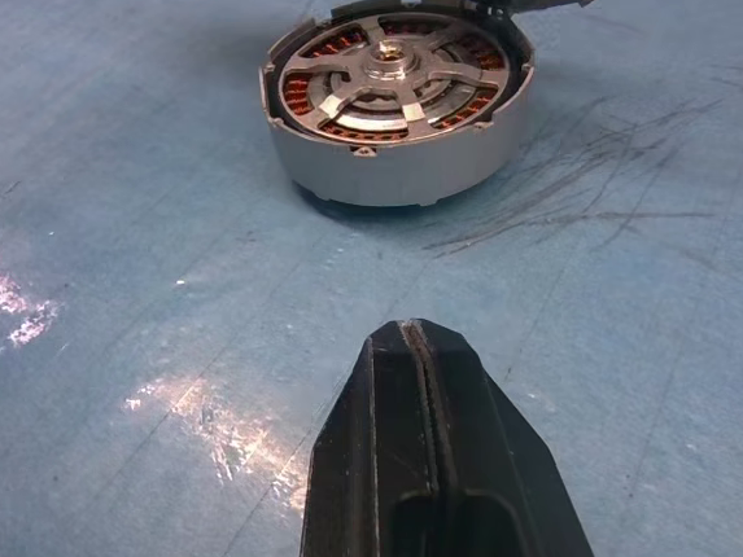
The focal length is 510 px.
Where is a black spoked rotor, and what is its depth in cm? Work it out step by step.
Position in the image: (392, 82)
Edge pixels: (279, 91), (509, 62)
Size in the image = √((509 - 279)² + (91 - 62)²) = 232 px
Physical size ≈ 7.7 cm
Distance = focal length · physical size / size in the image = 510 · 7.7 / 232 = 16.9 cm
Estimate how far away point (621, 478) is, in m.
0.125
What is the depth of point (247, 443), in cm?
13.8
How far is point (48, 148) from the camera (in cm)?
22.9
